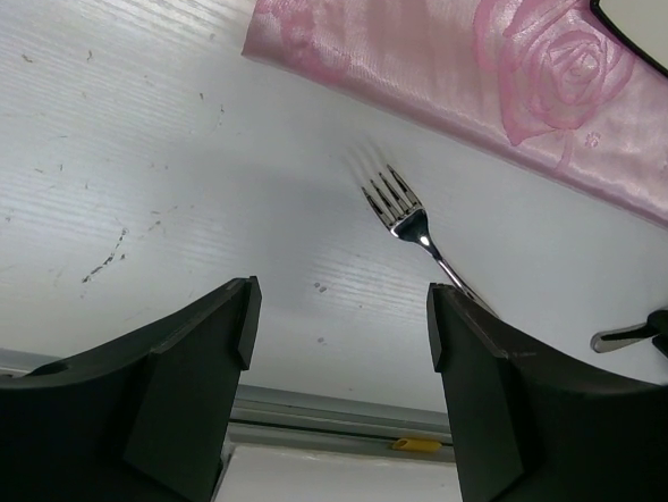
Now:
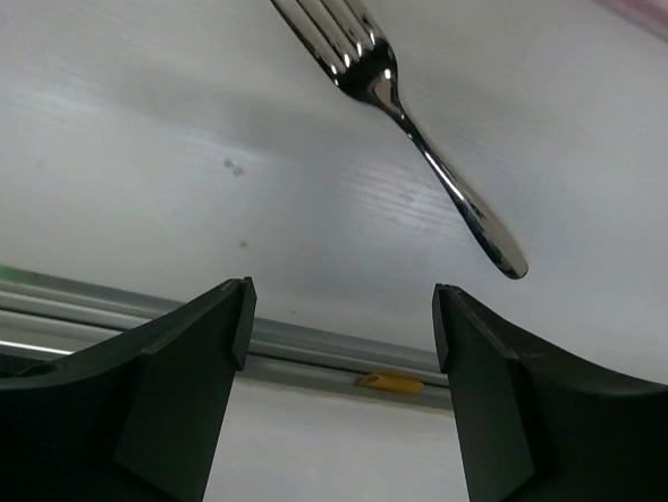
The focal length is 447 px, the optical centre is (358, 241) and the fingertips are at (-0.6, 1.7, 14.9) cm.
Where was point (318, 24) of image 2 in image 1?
[388, 205]
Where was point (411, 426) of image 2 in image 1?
[433, 481]
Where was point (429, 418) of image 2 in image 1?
[447, 472]
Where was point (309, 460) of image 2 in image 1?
out of view
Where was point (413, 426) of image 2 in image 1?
[435, 481]
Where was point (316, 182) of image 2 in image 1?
[374, 293]
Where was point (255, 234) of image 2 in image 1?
[329, 331]
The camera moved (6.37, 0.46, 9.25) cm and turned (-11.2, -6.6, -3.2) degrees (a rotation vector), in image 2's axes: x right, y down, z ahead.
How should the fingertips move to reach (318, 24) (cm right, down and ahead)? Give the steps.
In image 1: (388, 205)
Lens distortion: small
Corrected for the turn = (388, 205) rotated by (11.2, 6.6, 3.2) degrees = (447, 117)
Disparity in x = 447 - 318 = 129 px
Pixels from centre = 447 - 358 = 89 px
Depth = (focal length · move right - pixels from centre · move ahead) / disparity = (447 · 6.37 - 89 · 9.25) / 129 = (2847.39 - 823.25) / 129 = 2024.14 / 129 = 15.7 cm
Right of the camera = (x - centre x) · depth / focal length = (318 - 358) · 15.7 / 447 = -1.4 cm
Down from the camera = (y - centre y) · depth / focal length = (24 - 241) · 15.7 / 447 = -7.6 cm
From the fingertips = (right, down, depth) - fingertips = (-1.4, -7.6, 15.7) - (-0.6, 1.7, 14.9) = (-0.8, -9.3, 0.8) cm
Would the fingertips close on that exact spot? no
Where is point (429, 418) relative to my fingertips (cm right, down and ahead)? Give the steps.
In image 1: (447, 472)
Lens distortion: small
Corrected for the turn = (447, 472) rotated by (11.2, 6.6, 3.2) degrees = (483, 380)
Disparity in x = 483 - 429 = 54 px
Pixels from centre = 483 - 358 = 125 px
Depth = (focal length · move right - pixels from centre · move ahead) / disparity = (447 · 6.37 - 125 · 9.25) / 54 = (2847.39 - 1156.25) / 54 = 1691.14 / 54 = 31.3 cm
Right of the camera = (x - centre x) · depth / focal length = (429 - 358) · 31.3 / 447 = 5.0 cm
Down from the camera = (y - centre y) · depth / focal length = (418 - 241) · 31.3 / 447 = 12.4 cm
From the fingertips = (right, down, depth) - fingertips = (5.0, 12.4, 31.3) - (-0.6, 1.7, 14.9) = (5.6, 10.7, 16.4) cm
Would the fingertips close on that exact spot? no
